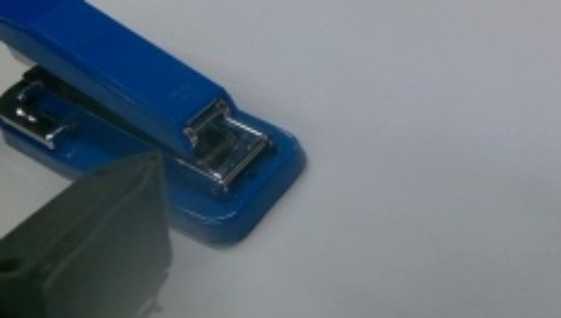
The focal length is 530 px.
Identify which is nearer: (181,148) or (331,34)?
(181,148)

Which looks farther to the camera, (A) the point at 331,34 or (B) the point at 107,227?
(A) the point at 331,34

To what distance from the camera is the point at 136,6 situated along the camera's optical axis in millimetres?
309

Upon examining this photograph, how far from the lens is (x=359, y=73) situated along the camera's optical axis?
230mm

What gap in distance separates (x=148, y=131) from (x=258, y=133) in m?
0.037

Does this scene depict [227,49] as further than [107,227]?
Yes

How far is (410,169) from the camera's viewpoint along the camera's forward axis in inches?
7.34

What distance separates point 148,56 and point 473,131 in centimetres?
12.1

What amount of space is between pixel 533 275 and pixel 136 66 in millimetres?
145

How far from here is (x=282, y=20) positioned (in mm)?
272

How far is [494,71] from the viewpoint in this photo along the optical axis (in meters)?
0.214

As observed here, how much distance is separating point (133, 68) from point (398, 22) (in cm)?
13.3

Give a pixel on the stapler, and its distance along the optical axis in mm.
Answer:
[136, 107], 179 mm

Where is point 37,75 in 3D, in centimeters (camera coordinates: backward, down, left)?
(-22.5, -3.4, 9.6)

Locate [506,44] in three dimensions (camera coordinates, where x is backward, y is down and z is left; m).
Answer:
(-0.225, -0.052, -0.103)

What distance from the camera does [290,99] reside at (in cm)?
22.6

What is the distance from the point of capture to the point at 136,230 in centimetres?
8.2

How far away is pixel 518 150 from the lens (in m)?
0.182
